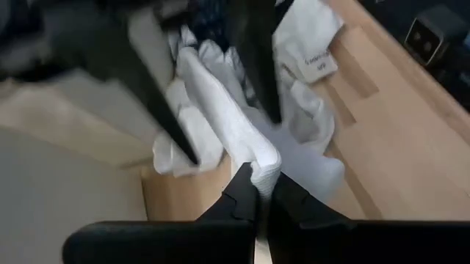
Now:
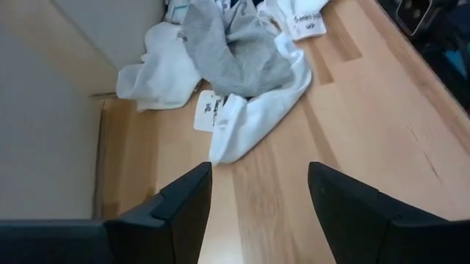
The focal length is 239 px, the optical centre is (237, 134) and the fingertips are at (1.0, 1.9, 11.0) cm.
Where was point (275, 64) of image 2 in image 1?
[300, 121]
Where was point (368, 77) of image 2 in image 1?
[390, 113]
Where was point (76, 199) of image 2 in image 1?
out of view
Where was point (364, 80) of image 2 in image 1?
[387, 117]
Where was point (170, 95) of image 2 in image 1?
[202, 158]
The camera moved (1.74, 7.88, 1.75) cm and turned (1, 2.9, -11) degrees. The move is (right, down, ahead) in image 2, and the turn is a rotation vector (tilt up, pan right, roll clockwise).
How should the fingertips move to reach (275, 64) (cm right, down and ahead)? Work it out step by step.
Same point in image 1: (300, 121)
Lens distortion: small
Corrected for the turn = (300, 121) rotated by (-1, -2.9, 11) degrees = (288, 136)
Parallax in y = 136 - 64 = 72 px
Pixels from centre = 136 - 134 = 2 px
Depth = (focal length * move down - pixels from centre * move ahead) / parallax = (239 * 7.88 - 2 * 1.75) / 72 = (1883.32 - 3.5) / 72 = 1879.82 / 72 = 26.1 cm
Right of the camera ≈ 4.3 cm
Down from the camera ≈ -7.7 cm
Offset = (right, down, depth) - fingertips = (4.3, -7.7, 26.1) - (1.0, 1.9, 11.0) = (3.3, -9.6, 15.1) cm
Is that point where the fingertips would close? no
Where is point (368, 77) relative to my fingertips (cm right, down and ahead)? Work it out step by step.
Same point in image 1: (390, 113)
Lens distortion: small
Corrected for the turn = (390, 113) rotated by (-1, -2.9, 11) degrees = (374, 145)
Parallax in y = 145 - 77 = 68 px
Pixels from centre = 145 - 134 = 11 px
Depth = (focal length * move down - pixels from centre * move ahead) / parallax = (239 * 7.88 - 11 * 1.75) / 68 = (1883.32 - 19.25) / 68 = 1864.07 / 68 = 27.4 cm
Right of the camera ≈ 15.2 cm
Down from the camera ≈ -6.7 cm
Offset = (right, down, depth) - fingertips = (15.2, -6.7, 27.4) - (1.0, 1.9, 11.0) = (14.2, -8.6, 16.4) cm
Is that point where the fingertips would close? no
